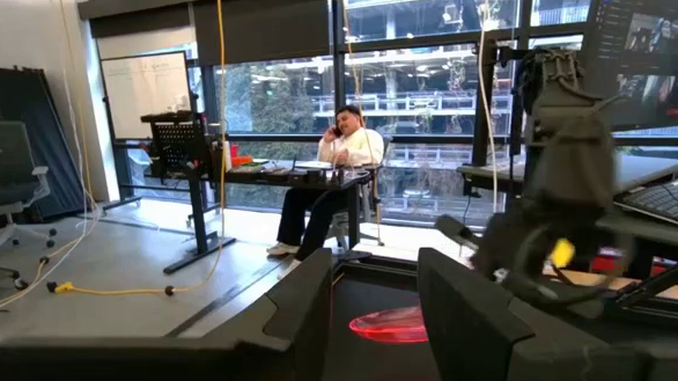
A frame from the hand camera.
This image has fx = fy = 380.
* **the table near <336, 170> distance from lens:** 231.6 centimetres
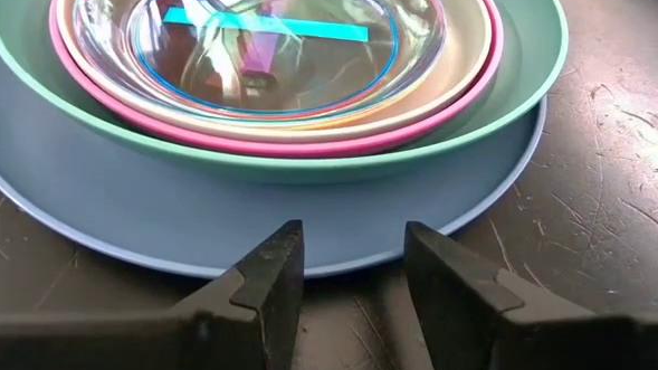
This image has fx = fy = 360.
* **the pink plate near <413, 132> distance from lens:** 12.5 centimetres
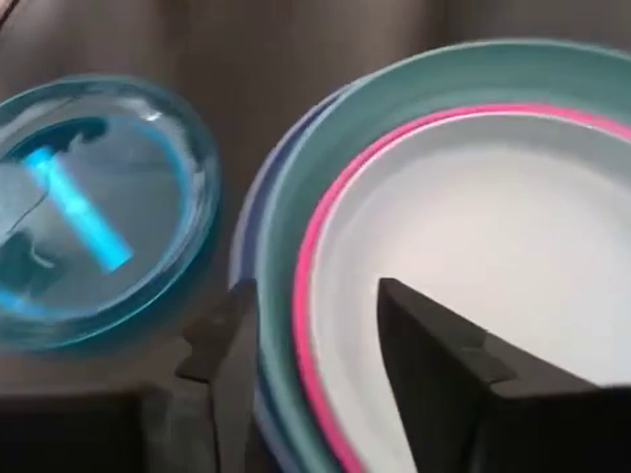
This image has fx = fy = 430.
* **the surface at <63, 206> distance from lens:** 22.2 centimetres
